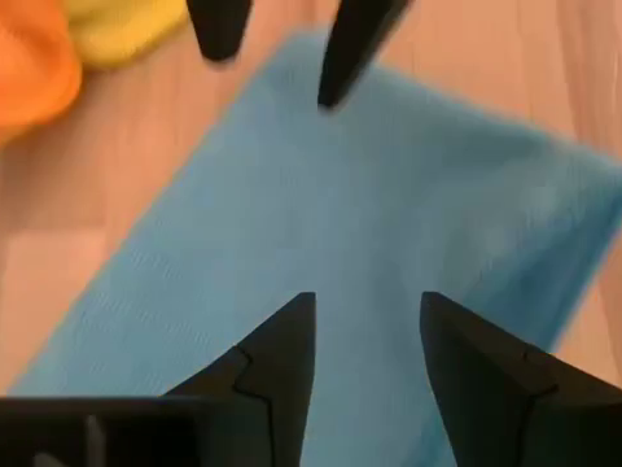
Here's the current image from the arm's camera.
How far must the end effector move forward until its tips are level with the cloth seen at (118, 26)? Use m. approx. 0.106 m
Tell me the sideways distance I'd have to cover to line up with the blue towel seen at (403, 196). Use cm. 1.8 cm to the right
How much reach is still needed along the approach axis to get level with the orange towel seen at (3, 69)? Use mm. approx. 74 mm
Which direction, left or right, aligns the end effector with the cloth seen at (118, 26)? left
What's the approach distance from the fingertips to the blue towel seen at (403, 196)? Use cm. approx. 7.8 cm
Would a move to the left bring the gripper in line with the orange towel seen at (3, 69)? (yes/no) yes
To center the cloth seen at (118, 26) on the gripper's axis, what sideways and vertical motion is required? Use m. 0.105 m to the left, 0.077 m up
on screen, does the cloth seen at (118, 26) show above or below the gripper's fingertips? above
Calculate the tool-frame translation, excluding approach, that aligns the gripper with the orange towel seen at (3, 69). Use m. 0.137 m to the left, 0.059 m up
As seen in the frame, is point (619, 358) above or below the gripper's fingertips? below
